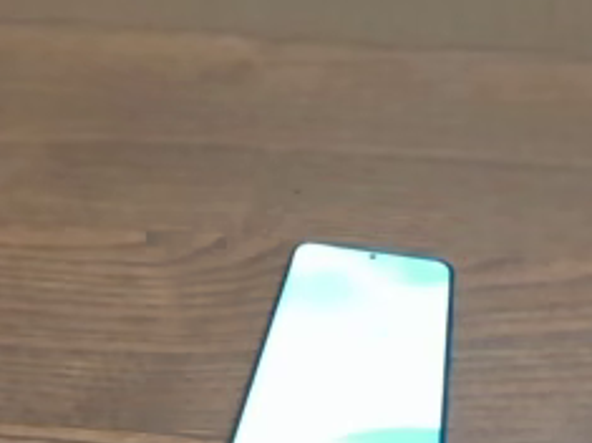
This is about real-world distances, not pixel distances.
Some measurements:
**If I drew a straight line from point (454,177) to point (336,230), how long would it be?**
That's roughly 87mm.

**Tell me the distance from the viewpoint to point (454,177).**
About 460mm from the camera.

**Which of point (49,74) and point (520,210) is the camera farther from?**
Point (49,74) is further.

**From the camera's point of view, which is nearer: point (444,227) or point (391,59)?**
Point (444,227) is closest.

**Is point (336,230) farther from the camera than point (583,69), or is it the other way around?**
Point (583,69) is the more distant one.

